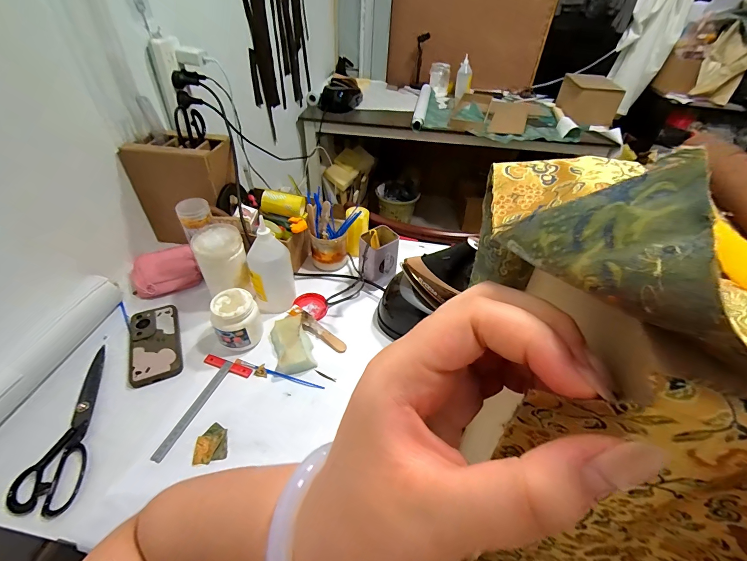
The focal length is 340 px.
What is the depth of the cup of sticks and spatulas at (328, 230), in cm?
79.0
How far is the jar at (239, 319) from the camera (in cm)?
61.3
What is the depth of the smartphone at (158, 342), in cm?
62.3
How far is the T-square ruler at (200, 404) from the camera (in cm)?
54.2
